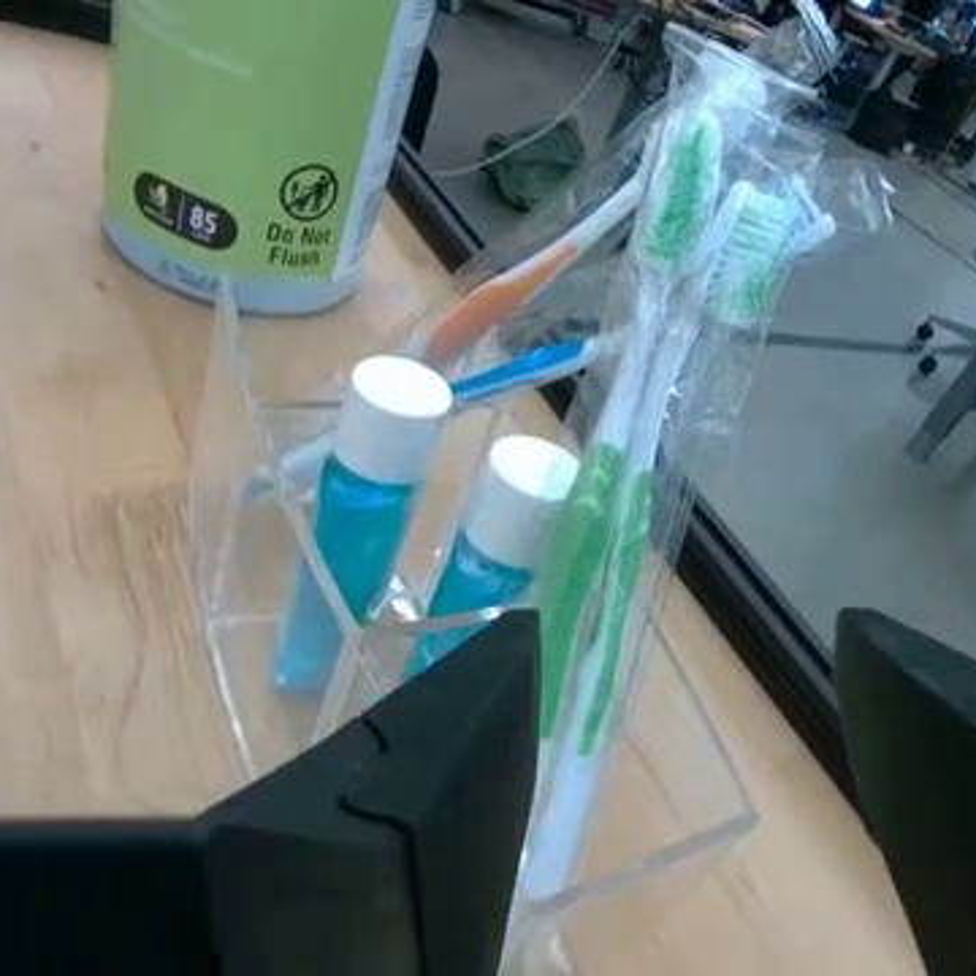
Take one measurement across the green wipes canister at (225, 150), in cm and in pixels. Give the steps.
Actual size ≈ 10.4 cm
Endpoints: (106, 145), (390, 159)
Size in the image = √((390 − 106)² + (159 − 145)²) = 284 px
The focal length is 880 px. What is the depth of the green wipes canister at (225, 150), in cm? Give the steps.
Distance from the camera = focal length × actual size / size in the image = 880 × 10.4 / 284 = 32.2 cm
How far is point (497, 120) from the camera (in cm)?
339.1
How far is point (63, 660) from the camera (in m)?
0.216
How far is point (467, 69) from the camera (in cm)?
377.0
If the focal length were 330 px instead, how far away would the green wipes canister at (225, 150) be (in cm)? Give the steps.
Distance from the camera = focal length × actual size / size in the image = 330 × 10.4 / 284 = 12.1 cm
